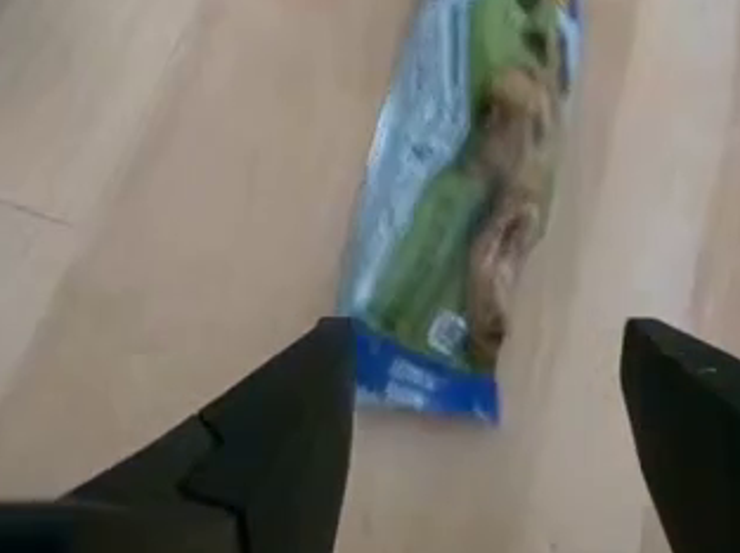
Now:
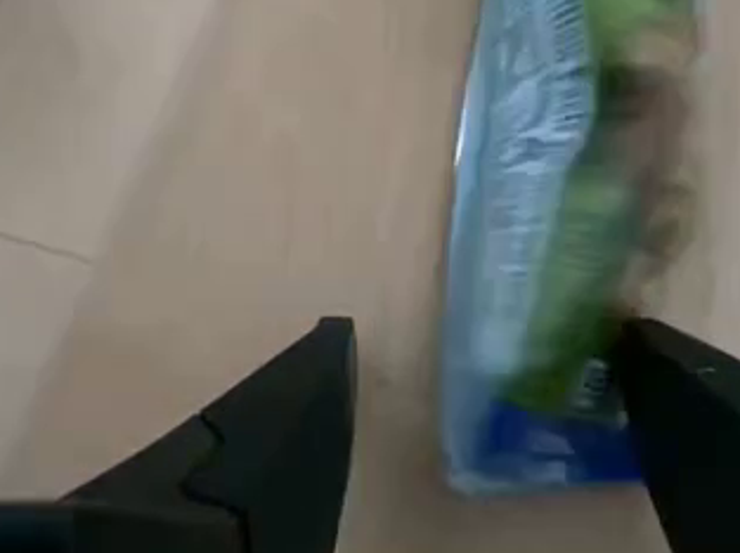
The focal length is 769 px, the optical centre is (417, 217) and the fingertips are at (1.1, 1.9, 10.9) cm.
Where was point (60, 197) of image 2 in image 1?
[55, 173]
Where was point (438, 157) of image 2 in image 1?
[360, 159]
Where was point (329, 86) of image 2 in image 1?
[282, 100]
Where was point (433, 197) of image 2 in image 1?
[353, 190]
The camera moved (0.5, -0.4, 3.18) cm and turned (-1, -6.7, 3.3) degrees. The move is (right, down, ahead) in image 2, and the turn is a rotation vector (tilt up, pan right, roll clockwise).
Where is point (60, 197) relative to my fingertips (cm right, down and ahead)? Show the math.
Same point in image 1: (55, 173)
Lens distortion: small
Without the rotation = (55, 173) rotated by (1, 6.7, -3.3) degrees = (157, 179)
Shift in x = 157 - 60 = 97 px
Pixels from centre = 157 - 417 = -260 px
Depth = (focal length * move right - pixels from centre * move ahead) / shift = (769 * 0.5 - (-260) * 3.18) / 97 = (384.5 - (-826.8)) / 97 = 1211.3 / 97 = 12.5 cm
Right of the camera = (x - centre x) * depth / focal length = (60 - 417) * 12.5 / 769 = -5.8 cm
Down from the camera = (y - centre y) * depth / focal length = (197 - 217) * 12.5 / 769 = -0.3 cm
From the fingertips = (right, down, depth) - fingertips = (-5.8, -0.3, 12.5) - (1.1, 1.9, 10.9) = (-6.9, -2.2, 1.6) cm
Is that point where the fingertips would close? no
